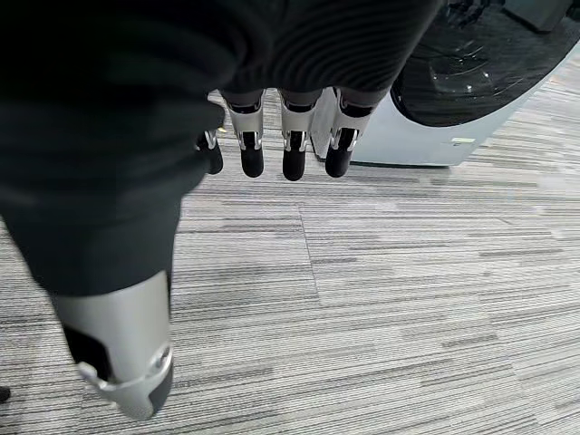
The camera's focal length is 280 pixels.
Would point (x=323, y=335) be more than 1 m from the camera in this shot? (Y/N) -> N
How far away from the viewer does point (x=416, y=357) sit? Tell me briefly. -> Point (x=416, y=357) has a depth from the camera of 0.643 m.
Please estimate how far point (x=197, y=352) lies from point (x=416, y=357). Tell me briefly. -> Going straight from point (x=197, y=352) to point (x=416, y=357) covers 0.481 m.
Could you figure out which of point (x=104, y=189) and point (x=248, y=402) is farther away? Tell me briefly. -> For point (x=104, y=189) versus point (x=248, y=402), the deeper object is point (x=248, y=402).
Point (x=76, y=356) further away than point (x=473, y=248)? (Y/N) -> N
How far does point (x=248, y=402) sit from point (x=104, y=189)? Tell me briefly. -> Measured point to point, point (x=104, y=189) and point (x=248, y=402) are 0.574 m apart.
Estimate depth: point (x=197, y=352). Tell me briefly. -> The estimated depth of point (x=197, y=352) from the camera is 0.545 m.
